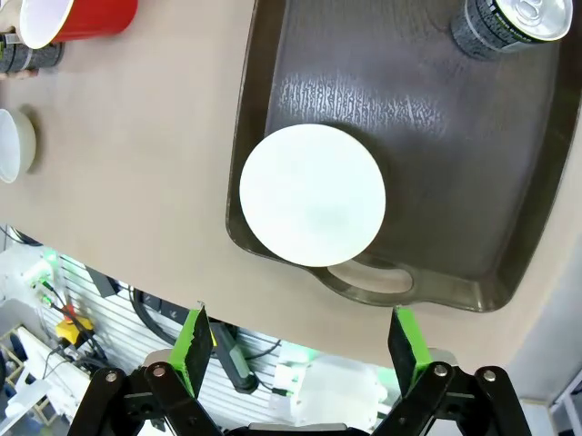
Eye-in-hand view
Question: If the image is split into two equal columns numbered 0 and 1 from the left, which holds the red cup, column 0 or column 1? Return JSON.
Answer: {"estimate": "column 0"}

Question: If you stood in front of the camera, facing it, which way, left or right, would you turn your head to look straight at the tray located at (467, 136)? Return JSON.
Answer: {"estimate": "left"}

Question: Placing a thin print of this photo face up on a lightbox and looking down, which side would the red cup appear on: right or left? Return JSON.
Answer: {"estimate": "left"}

